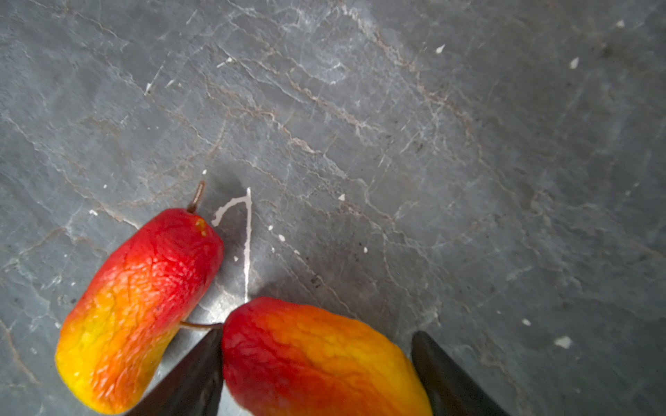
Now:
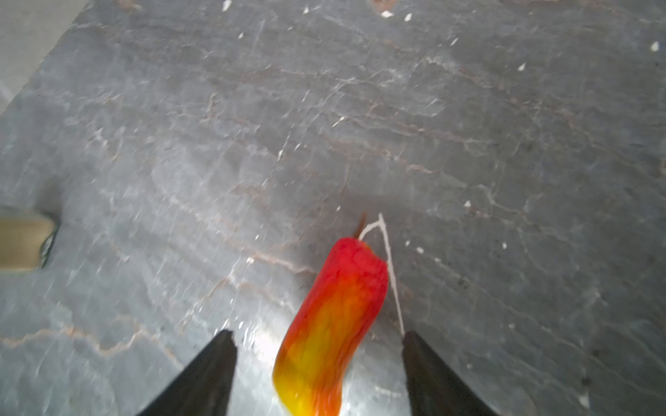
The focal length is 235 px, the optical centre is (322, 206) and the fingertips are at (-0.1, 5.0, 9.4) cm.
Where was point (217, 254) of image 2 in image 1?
[55, 197]
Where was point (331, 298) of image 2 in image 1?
[120, 279]
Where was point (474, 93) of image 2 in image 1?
[382, 67]
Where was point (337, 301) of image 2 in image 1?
[124, 284]
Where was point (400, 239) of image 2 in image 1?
[264, 221]
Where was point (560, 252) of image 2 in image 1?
[415, 267]
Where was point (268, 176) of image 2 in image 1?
[128, 114]
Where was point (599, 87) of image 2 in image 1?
[507, 95]
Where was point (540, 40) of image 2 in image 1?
[468, 20]
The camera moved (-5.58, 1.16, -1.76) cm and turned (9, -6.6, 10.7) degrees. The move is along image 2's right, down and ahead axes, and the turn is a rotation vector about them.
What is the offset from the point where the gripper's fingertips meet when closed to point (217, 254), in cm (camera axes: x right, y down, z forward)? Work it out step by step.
In image 1: (55, 197)
Lens distortion: small
Without the rotation = (55, 197) rotated by (-9, 6.6, -10.7) degrees = (111, 276)
Shift in x = 111 - 217 = -106 px
Pixels from centre = 111 - 322 = -211 px
Depth = (focal length × move right - pixels from centre × move ahead) / shift = (235 × (-5.58) - (-211) × (-1.76)) / (-106) = (-1311.3 - 371.36) / (-106) = -1682.66 / (-106) = 15.9 cm
Right of the camera ≈ -7.1 cm
Down from the camera ≈ 3.0 cm
From the fingertips = (right, down, depth) - fingertips = (-7.1, 3.0, 15.9) - (-0.1, 5.0, 9.4) = (-7.0, -2.0, 6.5) cm
If I closed now, would that point be between the fingertips? no
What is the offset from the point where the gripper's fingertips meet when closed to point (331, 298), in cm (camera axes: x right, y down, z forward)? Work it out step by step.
In image 1: (120, 279)
Lens distortion: small
Without the rotation = (120, 279) rotated by (-9, 6.6, -10.7) degrees = (170, 348)
Shift in x = 170 - 331 = -161 px
Pixels from centre = 170 - 322 = -152 px
Depth = (focal length × move right - pixels from centre × move ahead) / shift = (235 × (-5.58) - (-152) × (-1.76)) / (-161) = (-1311.3 - 267.52) / (-161) = -1578.82 / (-161) = 9.8 cm
Right of the camera ≈ 0.4 cm
Down from the camera ≈ 3.6 cm
From the fingertips = (right, down, depth) - fingertips = (0.4, 3.6, 9.8) - (-0.1, 5.0, 9.4) = (0.5, -1.4, 0.4) cm
If I closed now, would that point be between the fingertips? maybe
